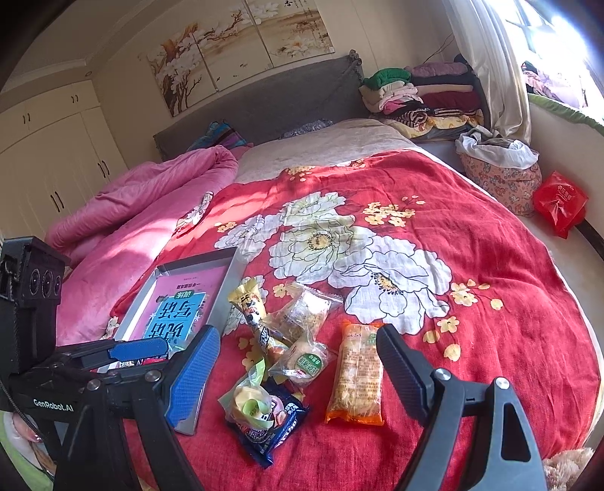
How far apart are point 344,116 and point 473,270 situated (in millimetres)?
1913

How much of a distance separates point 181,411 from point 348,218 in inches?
14.05

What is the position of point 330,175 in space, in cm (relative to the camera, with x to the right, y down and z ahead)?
(8.2, -23.6, 58.0)

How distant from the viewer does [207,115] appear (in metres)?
1.75

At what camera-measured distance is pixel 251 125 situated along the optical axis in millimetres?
1782

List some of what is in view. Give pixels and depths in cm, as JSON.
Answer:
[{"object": "bed", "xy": [490, 287], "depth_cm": 20.3}, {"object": "headboard", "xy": [264, 102], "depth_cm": 165.8}, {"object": "long cracker packet", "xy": [356, 377], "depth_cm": 17.2}, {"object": "folded quilt", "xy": [151, 196], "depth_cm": 74.2}]

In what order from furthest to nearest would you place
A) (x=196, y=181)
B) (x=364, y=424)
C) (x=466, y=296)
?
(x=196, y=181) → (x=466, y=296) → (x=364, y=424)

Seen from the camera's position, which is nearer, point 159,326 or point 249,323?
point 249,323

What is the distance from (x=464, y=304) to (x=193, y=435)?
12.84 inches

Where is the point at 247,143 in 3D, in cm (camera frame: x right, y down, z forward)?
(-47.6, -109.3, 186.5)

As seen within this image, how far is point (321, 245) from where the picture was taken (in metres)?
0.36

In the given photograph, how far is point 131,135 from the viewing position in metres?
1.93

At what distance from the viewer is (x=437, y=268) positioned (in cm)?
24.0

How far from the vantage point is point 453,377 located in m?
0.06

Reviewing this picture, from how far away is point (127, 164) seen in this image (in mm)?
2161

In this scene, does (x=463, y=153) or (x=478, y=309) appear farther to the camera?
(x=463, y=153)

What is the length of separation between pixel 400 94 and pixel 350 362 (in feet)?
5.53

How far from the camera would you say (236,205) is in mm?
618
